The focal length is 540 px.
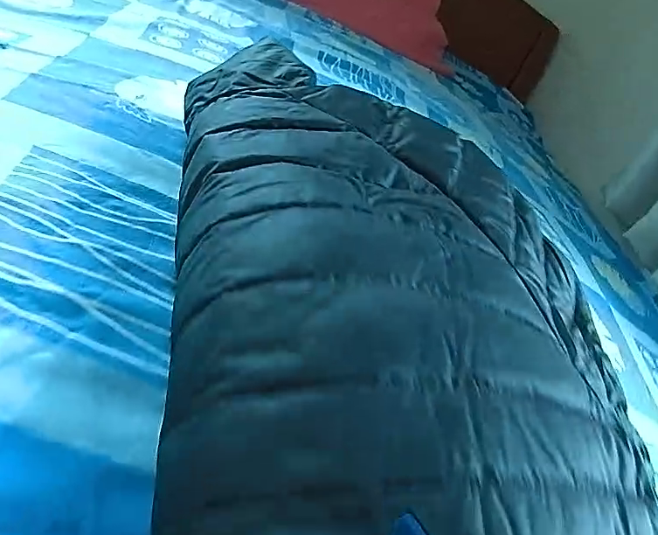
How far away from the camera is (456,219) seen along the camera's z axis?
0.261 m

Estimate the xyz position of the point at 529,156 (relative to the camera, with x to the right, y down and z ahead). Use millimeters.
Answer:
(495, -283, 1222)

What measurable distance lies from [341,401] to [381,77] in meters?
0.851

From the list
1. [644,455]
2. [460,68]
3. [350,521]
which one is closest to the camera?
[350,521]

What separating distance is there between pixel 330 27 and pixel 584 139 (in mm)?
820

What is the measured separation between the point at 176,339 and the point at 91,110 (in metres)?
0.234

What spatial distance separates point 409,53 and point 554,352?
1247mm

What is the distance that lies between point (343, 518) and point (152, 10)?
697 mm

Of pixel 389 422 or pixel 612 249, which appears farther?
pixel 612 249

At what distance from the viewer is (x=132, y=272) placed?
0.810 ft

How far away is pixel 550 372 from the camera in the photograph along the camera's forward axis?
8.11 inches

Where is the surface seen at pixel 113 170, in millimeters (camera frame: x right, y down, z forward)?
(-125, -62, 300)

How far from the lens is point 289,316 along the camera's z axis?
0.175 metres

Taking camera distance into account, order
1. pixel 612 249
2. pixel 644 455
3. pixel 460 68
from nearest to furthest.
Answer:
1. pixel 644 455
2. pixel 612 249
3. pixel 460 68

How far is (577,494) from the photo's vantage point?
160 millimetres

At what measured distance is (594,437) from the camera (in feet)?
0.632

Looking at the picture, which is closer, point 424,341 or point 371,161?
point 424,341

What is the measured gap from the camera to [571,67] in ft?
5.269

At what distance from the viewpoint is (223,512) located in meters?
0.130

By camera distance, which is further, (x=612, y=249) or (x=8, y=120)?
(x=612, y=249)

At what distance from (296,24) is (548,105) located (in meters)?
1.072

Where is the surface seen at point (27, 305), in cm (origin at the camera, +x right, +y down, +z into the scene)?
(-12.4, 1.2, 19.6)

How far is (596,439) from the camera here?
19.2 centimetres
